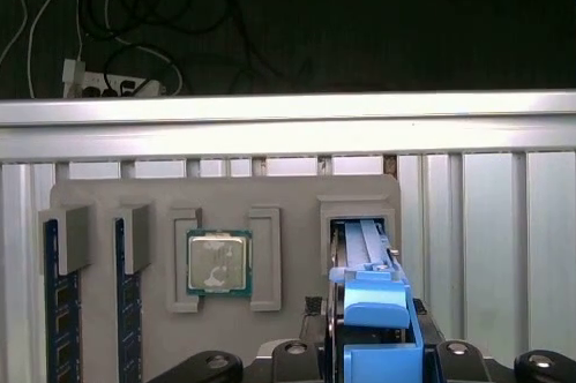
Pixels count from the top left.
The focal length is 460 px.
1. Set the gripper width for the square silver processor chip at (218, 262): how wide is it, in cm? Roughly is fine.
4 centimetres
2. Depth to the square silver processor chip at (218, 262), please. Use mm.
257 millimetres
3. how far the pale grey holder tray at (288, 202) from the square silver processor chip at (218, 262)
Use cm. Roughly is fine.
5 centimetres
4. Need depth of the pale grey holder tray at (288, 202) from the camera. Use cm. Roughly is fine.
27 centimetres
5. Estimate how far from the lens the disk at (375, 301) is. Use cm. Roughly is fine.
13 centimetres
